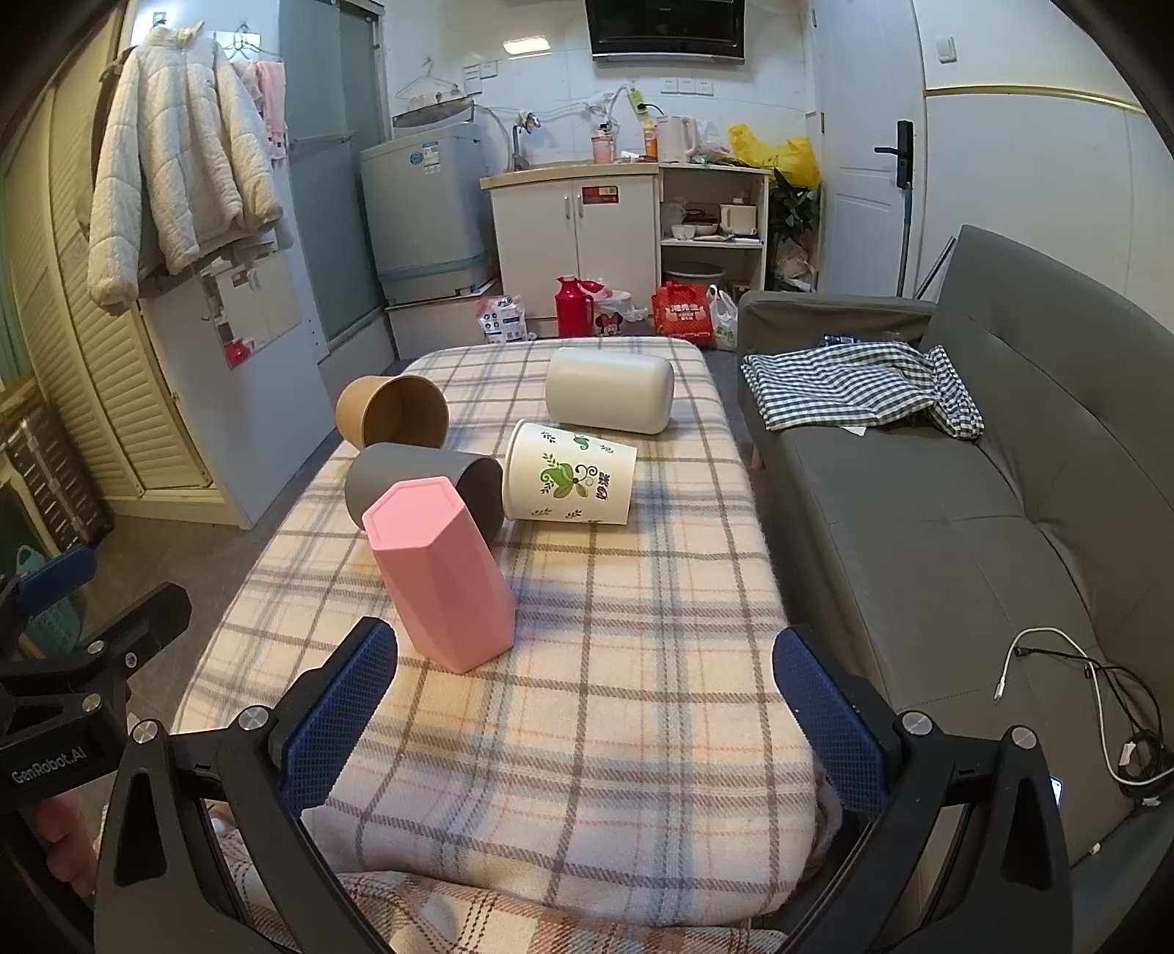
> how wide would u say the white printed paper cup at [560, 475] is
My estimate is 81 millimetres.
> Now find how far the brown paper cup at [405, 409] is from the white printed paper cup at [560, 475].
Roughly 201 millimetres.
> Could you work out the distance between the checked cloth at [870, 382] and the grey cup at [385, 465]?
They're about 902 millimetres apart.
